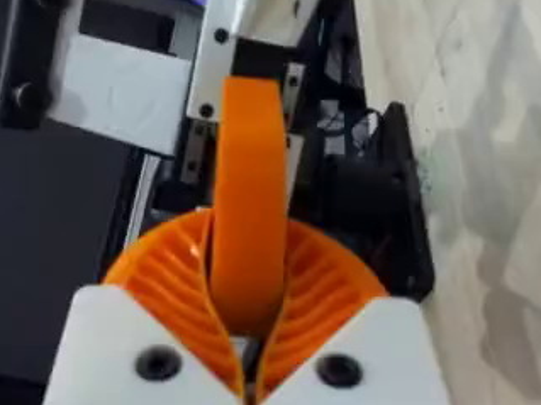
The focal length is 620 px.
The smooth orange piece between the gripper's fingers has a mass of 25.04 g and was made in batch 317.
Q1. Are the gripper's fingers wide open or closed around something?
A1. They are closed around a smooth orange piece.

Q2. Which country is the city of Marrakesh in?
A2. Morocco

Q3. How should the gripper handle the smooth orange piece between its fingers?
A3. Keep it centred between the two ribbed pads and squeeze just firmly enough that it doesn't slip.

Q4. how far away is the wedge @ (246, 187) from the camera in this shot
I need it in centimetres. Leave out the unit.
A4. 14.2

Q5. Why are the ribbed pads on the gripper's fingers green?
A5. They aren't green; the ribbed pads are orange.

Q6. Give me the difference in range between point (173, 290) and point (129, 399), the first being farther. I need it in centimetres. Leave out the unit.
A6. 2.8

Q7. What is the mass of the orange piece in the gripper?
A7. 25.04 g

